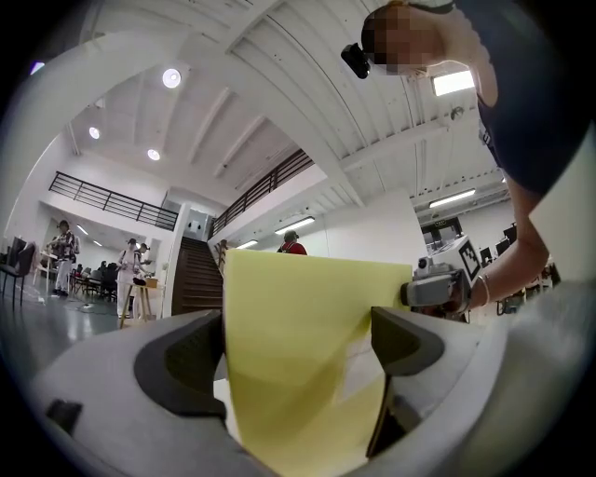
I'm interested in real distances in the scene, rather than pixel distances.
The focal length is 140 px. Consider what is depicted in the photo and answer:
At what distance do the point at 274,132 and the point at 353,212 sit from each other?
14.759ft

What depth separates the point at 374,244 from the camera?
2.597 meters

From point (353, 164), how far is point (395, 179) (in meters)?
1.170

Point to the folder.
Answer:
(298, 355)

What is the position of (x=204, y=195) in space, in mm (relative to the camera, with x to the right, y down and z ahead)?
(-4703, -2215, 6043)

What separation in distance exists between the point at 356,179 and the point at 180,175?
746.1 centimetres

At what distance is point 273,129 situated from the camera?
455.0cm

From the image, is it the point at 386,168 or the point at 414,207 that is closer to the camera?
the point at 386,168

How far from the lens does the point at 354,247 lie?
112.71 inches

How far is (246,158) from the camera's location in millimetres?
5795

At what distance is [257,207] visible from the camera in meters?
3.231

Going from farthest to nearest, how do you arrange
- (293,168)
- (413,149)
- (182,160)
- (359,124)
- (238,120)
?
(182,160) → (238,120) → (293,168) → (413,149) → (359,124)

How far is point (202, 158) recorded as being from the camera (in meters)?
5.408

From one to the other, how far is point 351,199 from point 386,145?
59.92 inches

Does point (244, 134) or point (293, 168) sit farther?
point (244, 134)

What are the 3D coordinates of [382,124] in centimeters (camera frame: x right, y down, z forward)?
(108.9, -151.3, 137.0)

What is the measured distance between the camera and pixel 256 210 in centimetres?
322.0

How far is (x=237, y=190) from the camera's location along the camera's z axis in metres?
7.460
